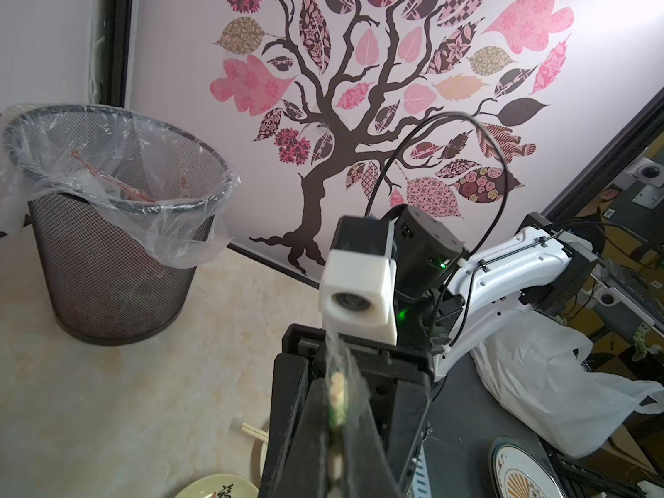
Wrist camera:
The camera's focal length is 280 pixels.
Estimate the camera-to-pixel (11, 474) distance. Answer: 30.6 centimeters.
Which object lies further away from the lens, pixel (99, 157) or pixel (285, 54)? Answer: Pixel (285, 54).
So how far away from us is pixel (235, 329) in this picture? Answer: 55.4 centimeters.
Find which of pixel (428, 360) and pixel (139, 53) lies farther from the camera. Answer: Pixel (139, 53).
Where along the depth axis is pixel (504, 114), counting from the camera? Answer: 58.7 centimeters.
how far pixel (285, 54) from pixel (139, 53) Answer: 32.0 centimeters.
